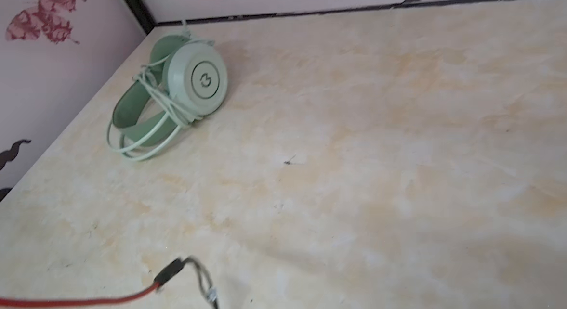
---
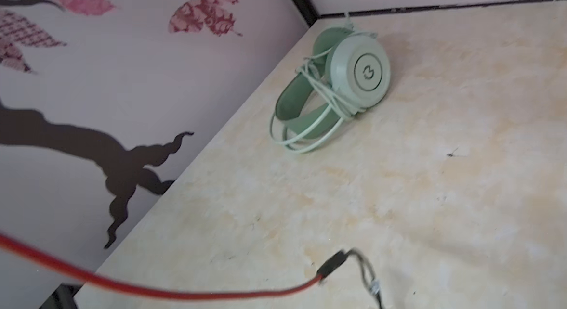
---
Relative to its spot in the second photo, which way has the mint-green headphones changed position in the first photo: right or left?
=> left
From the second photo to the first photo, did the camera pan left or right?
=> right
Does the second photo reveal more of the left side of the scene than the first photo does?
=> yes
